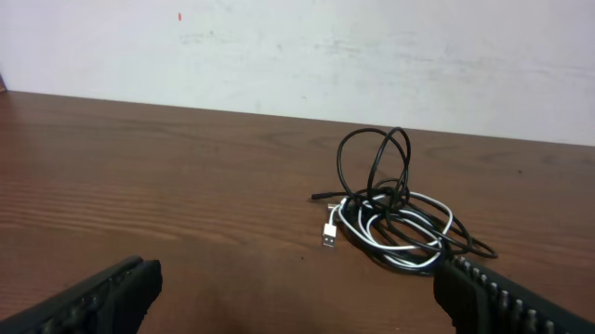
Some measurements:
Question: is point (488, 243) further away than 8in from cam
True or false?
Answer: True.

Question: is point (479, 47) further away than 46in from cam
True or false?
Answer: False.

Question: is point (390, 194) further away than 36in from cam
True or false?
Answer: False.

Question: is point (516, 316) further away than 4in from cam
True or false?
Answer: False.

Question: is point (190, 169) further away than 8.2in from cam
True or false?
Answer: True.

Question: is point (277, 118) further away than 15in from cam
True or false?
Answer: True.

